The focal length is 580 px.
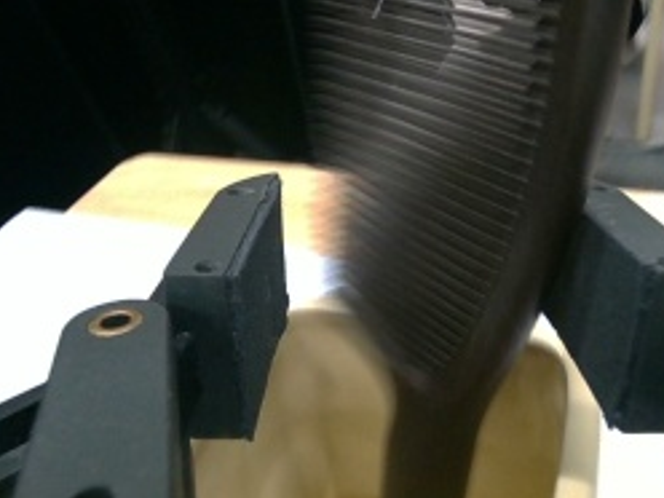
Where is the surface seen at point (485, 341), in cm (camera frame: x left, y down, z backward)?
(-2.6, 1.5, -9.5)

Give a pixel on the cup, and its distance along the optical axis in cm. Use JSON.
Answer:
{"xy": [341, 448], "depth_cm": 17.5}

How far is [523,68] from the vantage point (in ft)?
0.261

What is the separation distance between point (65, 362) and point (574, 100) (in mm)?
71

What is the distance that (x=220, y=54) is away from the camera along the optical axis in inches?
50.57

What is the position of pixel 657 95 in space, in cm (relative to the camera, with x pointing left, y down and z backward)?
(-79.3, -37.5, -135.2)

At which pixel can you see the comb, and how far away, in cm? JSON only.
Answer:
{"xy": [461, 194], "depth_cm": 9.2}

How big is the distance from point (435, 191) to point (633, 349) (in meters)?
0.038

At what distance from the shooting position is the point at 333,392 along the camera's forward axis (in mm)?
161

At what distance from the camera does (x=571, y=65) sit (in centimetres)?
7.4

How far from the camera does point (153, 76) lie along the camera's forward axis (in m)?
1.280

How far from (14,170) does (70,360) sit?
1.091 metres

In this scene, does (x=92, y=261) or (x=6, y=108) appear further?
(x=6, y=108)

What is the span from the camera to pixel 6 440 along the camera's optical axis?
7.2 cm

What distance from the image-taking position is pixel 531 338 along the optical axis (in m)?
0.103

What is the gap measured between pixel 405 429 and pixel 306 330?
1.65 inches

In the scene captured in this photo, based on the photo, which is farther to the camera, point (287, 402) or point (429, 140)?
point (287, 402)

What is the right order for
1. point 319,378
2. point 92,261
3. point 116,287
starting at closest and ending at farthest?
point 319,378
point 116,287
point 92,261

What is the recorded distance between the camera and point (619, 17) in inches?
2.81
